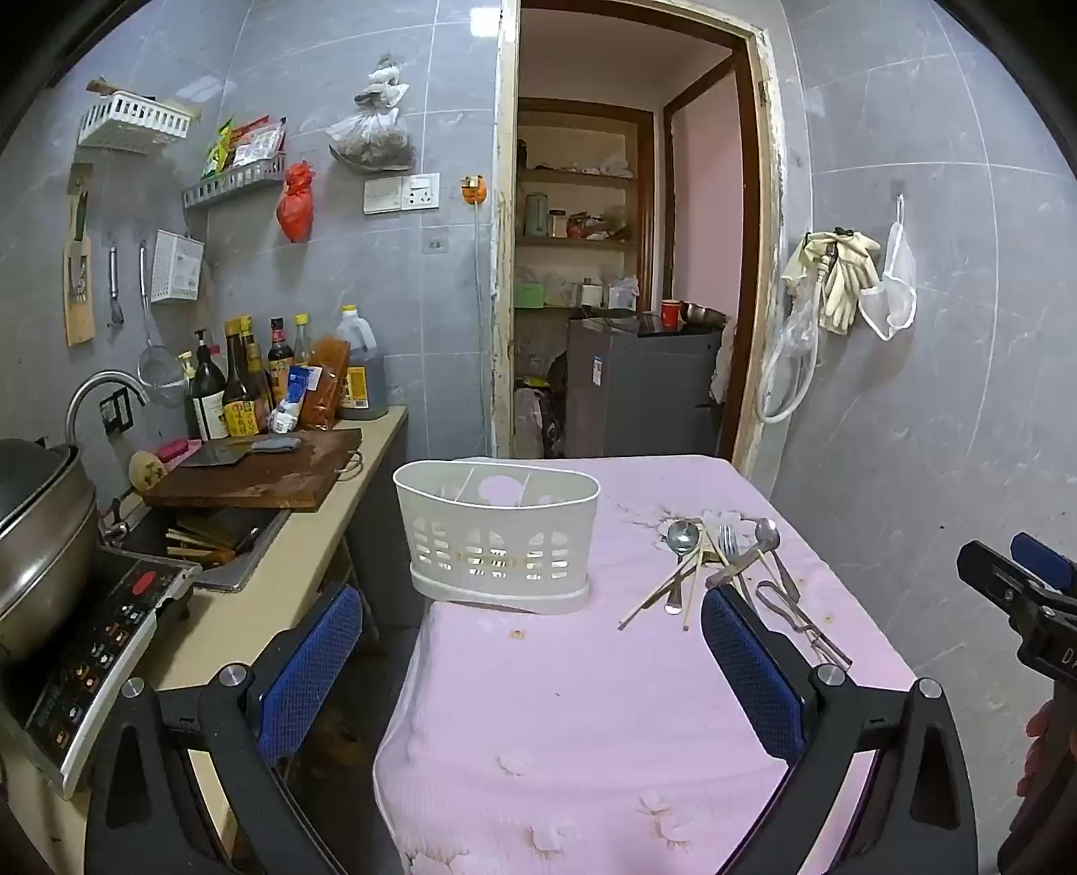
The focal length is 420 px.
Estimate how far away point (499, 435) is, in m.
1.010
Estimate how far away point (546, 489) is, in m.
0.389
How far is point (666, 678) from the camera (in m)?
0.310
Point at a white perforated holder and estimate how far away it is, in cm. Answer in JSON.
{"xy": [495, 533], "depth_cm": 34.6}
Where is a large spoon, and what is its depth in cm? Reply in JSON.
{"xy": [682, 536], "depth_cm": 48.5}
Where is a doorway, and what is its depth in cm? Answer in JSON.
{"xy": [667, 253], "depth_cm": 182.1}
